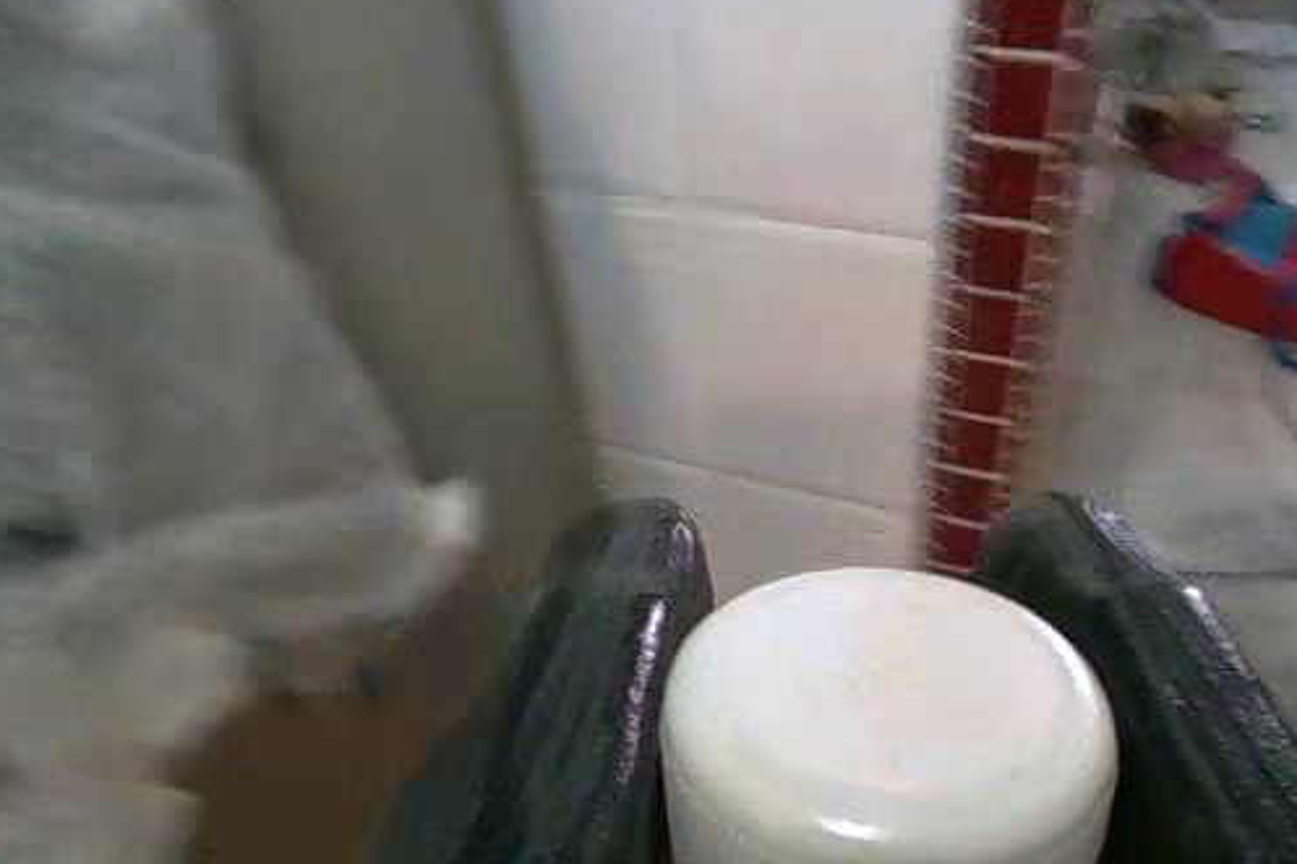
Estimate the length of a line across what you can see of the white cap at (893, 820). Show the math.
True size ≈ 2.6 cm
Edges: (669, 820), (1107, 820)
Size in pixels = 1107 − 669 = 438 px
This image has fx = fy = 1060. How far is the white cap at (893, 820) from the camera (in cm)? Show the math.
Distance = focal length × true size / size in pixels = 1060 × 2.6 / 438 = 6.3 cm
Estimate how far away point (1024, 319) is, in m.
0.65
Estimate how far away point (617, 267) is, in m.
0.74
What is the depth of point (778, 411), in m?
0.77
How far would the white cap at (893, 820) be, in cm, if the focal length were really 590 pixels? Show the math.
Distance = focal length × true size / size in pixels = 590 × 2.6 / 438 = 3.5 cm
